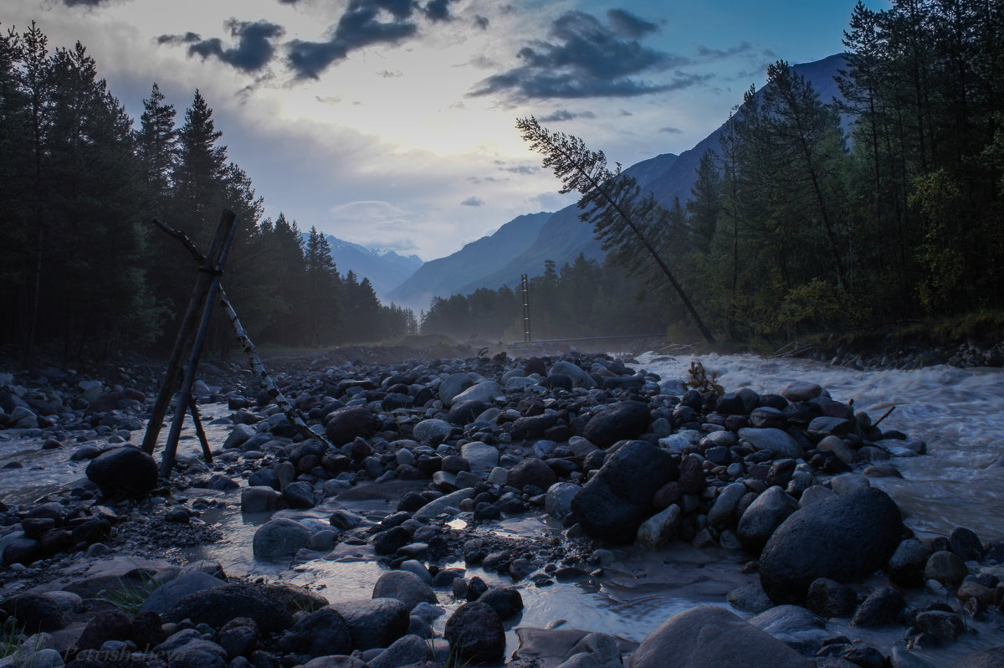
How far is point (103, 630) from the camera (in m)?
2.994
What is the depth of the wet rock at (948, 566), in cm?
387.7
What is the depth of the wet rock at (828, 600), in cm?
363.1
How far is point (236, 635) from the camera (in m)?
3.035
